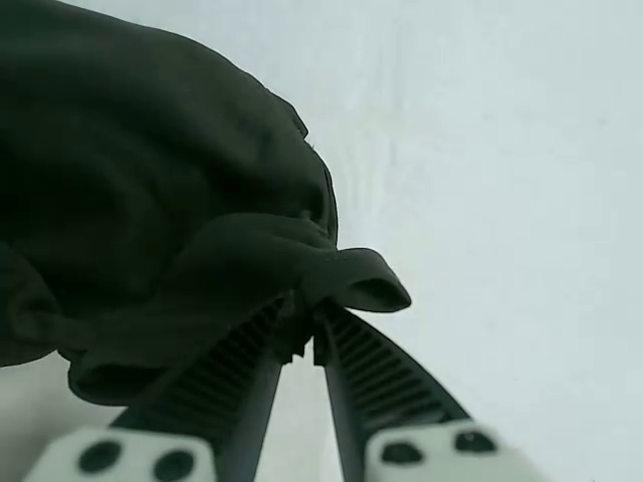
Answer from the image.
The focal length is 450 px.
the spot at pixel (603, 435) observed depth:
10.4 in
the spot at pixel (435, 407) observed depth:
3.5 in
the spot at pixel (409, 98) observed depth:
9.5 in
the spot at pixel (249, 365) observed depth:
4.0 in
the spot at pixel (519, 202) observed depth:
10.0 in
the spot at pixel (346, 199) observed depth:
9.3 in
